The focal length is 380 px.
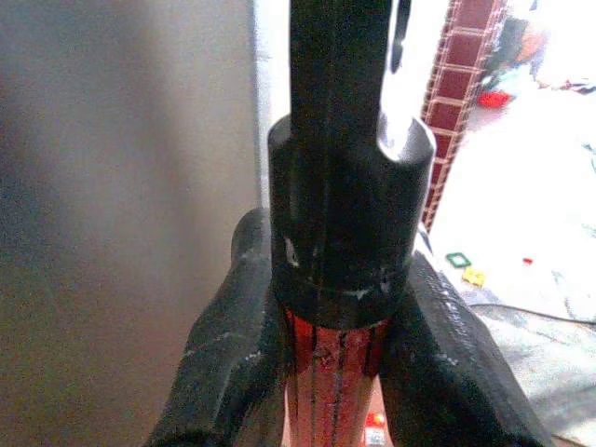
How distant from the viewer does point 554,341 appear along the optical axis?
1128mm

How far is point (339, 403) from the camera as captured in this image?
82mm

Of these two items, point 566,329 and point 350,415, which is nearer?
point 350,415

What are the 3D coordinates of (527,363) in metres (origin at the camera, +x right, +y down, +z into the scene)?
(0.635, 0.404, 1.060)

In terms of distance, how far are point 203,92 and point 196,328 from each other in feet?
1.678

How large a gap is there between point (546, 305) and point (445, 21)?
107.4 centimetres

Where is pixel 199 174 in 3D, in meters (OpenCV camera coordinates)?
(-0.149, -0.067, 0.559)

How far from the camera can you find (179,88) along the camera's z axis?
47.1cm

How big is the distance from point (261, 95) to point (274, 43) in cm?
10.1

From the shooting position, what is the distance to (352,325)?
0.064 meters

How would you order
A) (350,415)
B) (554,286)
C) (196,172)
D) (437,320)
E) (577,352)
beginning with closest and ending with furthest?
(437,320) → (350,415) → (196,172) → (577,352) → (554,286)

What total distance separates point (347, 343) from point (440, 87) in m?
0.614

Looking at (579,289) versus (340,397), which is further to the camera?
(579,289)

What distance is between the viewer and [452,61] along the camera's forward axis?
22.40 inches

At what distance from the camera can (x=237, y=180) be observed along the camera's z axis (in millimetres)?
668

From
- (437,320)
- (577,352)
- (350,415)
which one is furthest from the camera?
(577,352)

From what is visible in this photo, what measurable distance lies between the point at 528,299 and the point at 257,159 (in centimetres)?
107.2

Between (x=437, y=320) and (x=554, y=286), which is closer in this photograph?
(x=437, y=320)

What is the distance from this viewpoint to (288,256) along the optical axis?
6.2cm

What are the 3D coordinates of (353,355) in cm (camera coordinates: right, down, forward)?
(1.0, 2.5, 7.0)

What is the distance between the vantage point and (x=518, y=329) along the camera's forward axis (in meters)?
1.161

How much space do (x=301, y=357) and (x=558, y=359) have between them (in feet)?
4.236

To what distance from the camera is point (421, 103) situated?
0.625 metres
